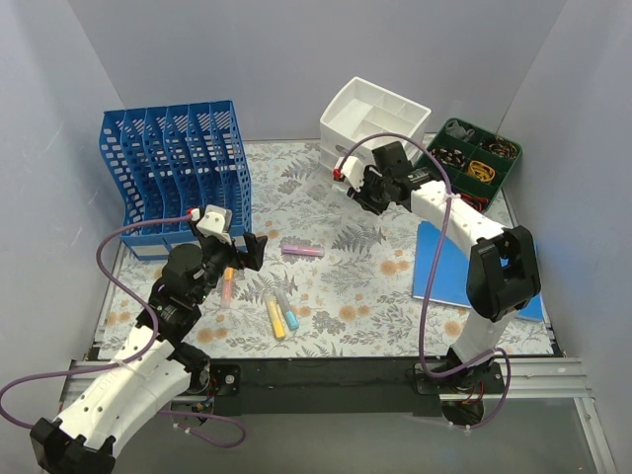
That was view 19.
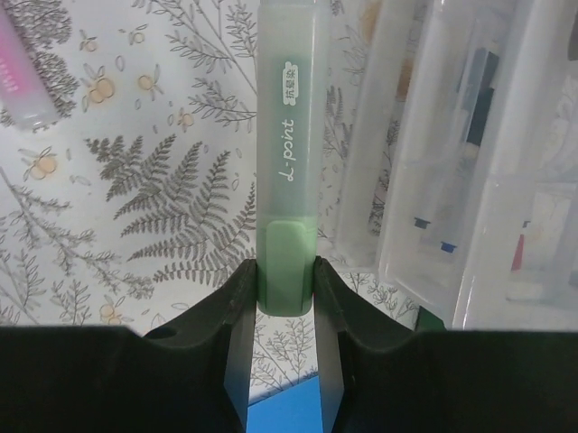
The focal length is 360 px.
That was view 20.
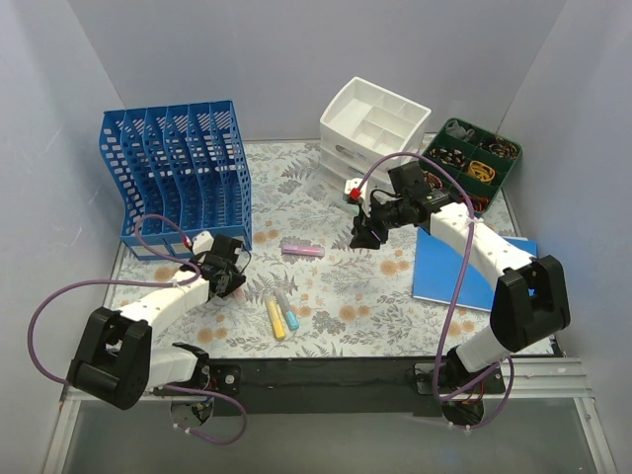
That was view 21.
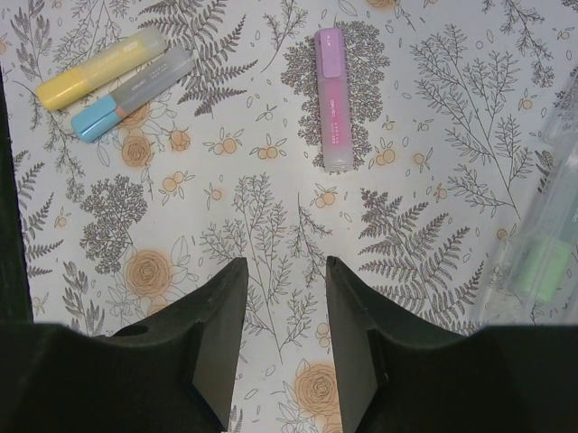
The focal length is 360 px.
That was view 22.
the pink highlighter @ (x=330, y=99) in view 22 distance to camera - 0.281 m
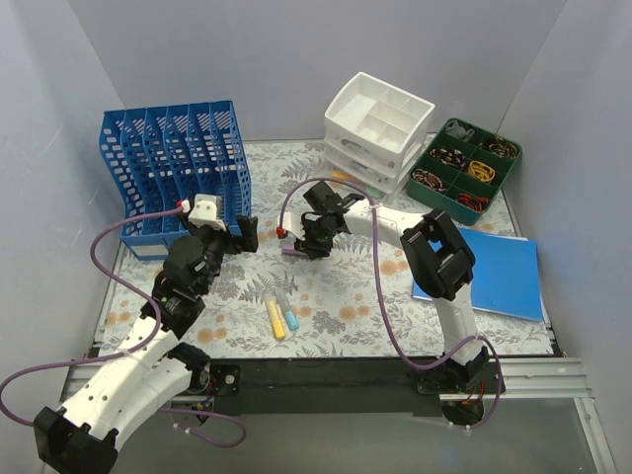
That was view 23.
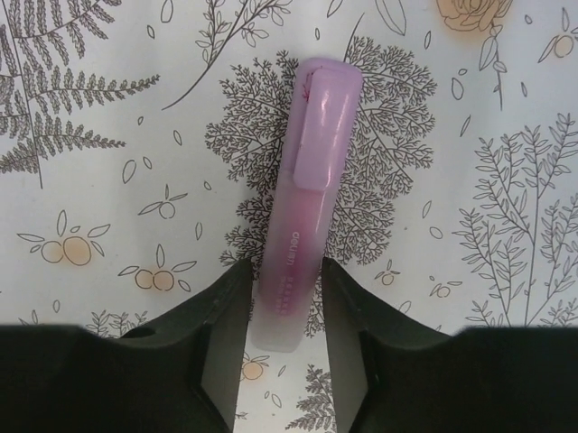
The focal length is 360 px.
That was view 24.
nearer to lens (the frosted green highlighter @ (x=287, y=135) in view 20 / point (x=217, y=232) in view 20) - The frosted green highlighter @ (x=287, y=135) in view 20
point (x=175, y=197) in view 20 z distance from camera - 0.245 m
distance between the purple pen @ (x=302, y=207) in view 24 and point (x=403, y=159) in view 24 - 0.048 m
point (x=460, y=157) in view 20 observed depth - 0.210 m
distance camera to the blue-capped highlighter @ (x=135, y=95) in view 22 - 0.296 m
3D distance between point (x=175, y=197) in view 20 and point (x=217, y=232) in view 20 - 0.039 m
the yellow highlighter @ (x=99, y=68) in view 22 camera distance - 0.298 m
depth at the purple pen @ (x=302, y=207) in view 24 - 0.131 m
